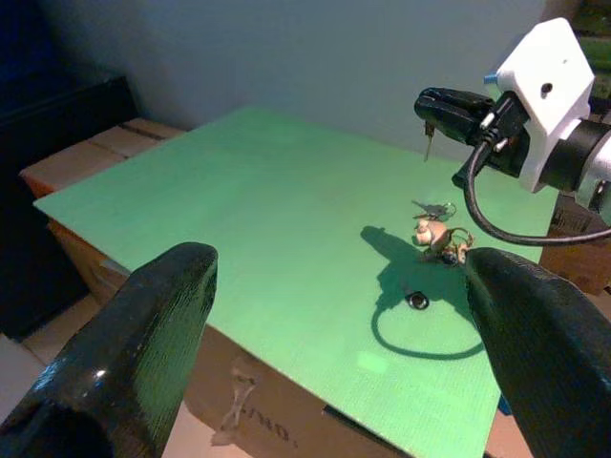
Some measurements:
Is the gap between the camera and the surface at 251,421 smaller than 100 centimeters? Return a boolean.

True

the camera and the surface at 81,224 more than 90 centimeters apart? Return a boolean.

False

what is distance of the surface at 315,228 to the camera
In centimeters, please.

Roughly 49.3 centimeters

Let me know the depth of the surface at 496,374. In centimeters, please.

Roughly 8.6 centimeters

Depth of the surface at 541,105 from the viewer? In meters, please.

Roughly 0.213 meters

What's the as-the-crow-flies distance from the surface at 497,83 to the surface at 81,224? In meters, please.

Roughly 0.488 meters

